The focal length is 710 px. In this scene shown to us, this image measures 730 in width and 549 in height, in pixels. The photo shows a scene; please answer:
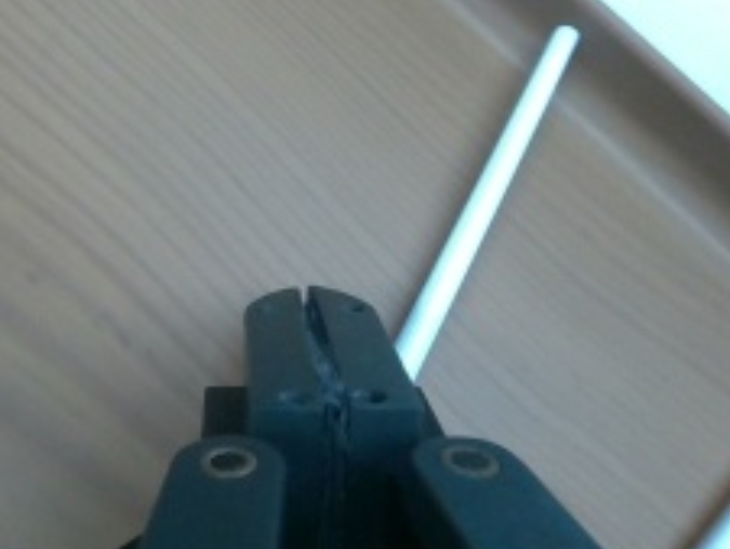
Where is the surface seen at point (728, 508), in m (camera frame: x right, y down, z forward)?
(0.057, 0.038, 0.122)

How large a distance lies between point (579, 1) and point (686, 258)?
0.154 feet

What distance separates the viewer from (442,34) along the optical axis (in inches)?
5.12

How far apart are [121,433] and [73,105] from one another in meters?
0.055

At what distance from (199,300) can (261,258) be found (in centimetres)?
1.2

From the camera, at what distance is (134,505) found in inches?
4.06

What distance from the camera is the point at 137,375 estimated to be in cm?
10.7

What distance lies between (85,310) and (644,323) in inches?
3.62

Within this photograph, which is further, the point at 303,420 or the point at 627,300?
the point at 627,300

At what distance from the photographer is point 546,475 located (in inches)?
4.62

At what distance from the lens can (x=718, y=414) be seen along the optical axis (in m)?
0.125

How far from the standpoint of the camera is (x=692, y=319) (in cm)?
12.8

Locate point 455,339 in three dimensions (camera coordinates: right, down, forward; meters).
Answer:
(0.014, 0.011, 0.119)

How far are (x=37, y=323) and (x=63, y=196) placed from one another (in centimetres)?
2.1

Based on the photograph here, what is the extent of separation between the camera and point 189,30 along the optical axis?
0.121 meters

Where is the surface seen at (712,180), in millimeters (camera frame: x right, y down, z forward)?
(57, -16, 131)

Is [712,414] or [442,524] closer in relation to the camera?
[442,524]

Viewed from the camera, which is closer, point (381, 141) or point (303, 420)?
point (303, 420)

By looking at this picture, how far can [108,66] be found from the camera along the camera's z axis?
0.383ft

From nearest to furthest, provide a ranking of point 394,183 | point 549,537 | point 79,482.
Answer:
point 549,537
point 79,482
point 394,183

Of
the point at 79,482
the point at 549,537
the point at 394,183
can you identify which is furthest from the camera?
the point at 394,183

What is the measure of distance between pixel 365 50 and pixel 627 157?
0.160ft

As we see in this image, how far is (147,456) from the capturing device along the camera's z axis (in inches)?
4.14
